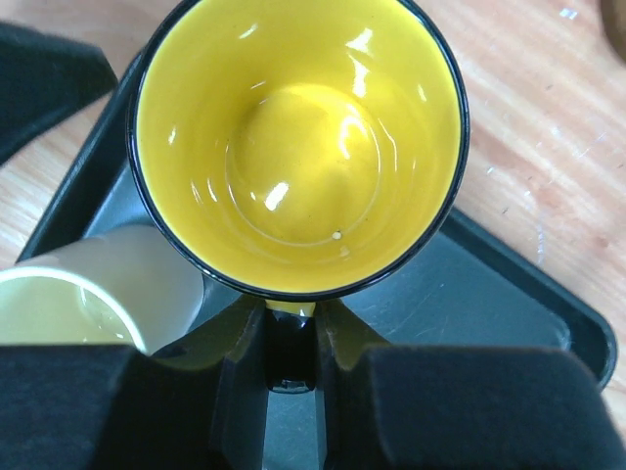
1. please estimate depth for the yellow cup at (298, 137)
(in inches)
5.9 inches
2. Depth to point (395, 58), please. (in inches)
4.5 inches
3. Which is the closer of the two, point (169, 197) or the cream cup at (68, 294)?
point (169, 197)
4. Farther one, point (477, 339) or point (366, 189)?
point (477, 339)
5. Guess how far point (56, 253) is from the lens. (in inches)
6.5 inches
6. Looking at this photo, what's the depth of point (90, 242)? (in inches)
7.3 inches
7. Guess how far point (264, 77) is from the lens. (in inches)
5.3 inches
